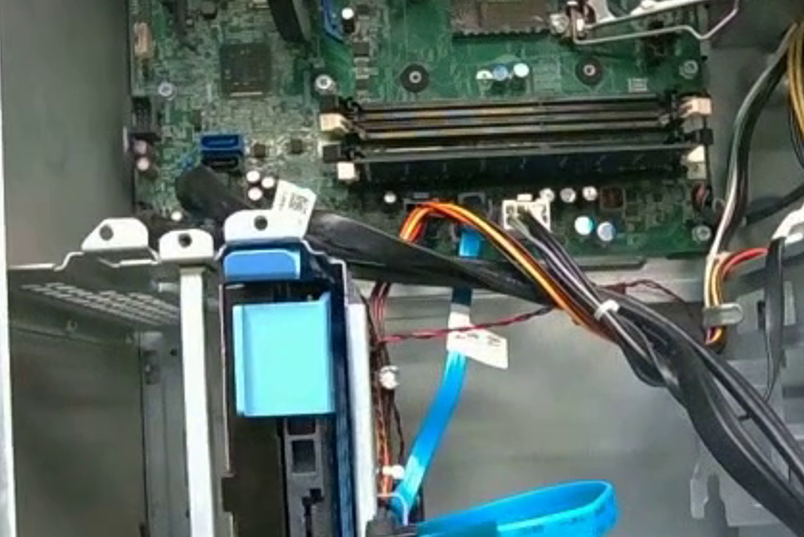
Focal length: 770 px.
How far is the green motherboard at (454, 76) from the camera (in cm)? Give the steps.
Actual size ≈ 24.2 cm
Edges: (133, 76), (703, 76)
Size in pixels = 703 - 133 = 570 px
Distance from the camera = focal length · actual size / size in pixels = 770 · 24.2 / 570 = 32.7 cm
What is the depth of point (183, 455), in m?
0.328
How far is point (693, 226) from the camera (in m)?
0.325
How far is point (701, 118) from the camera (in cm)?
32.8
